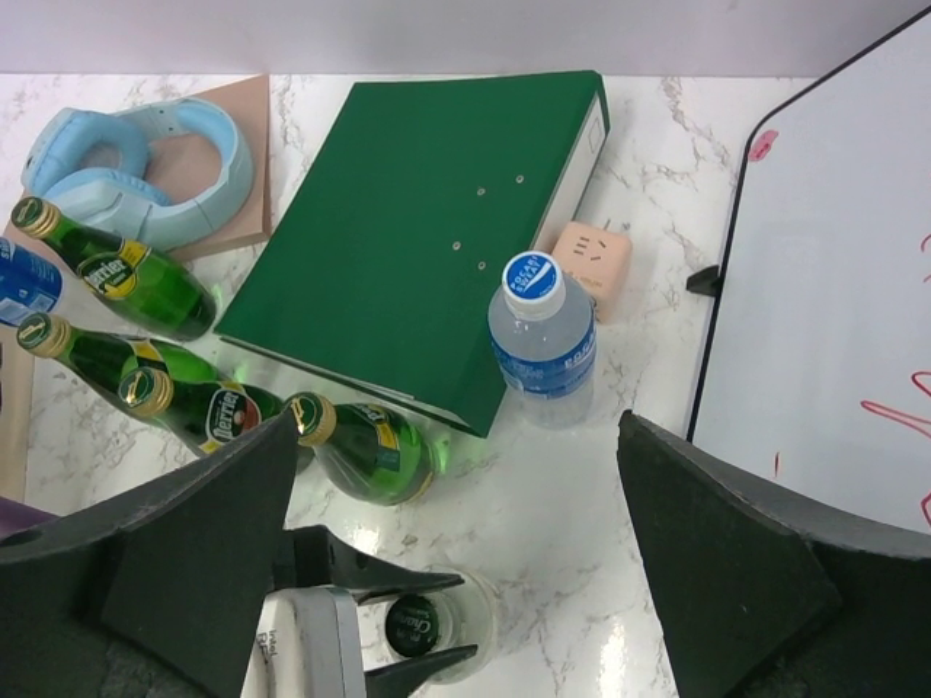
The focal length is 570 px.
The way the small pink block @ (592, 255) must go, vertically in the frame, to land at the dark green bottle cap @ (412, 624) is down.
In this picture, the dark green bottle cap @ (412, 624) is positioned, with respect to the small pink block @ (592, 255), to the left.
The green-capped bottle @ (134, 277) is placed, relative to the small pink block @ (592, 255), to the left in this shot.
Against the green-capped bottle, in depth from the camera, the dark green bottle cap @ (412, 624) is closer.
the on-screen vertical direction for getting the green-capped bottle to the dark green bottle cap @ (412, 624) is down
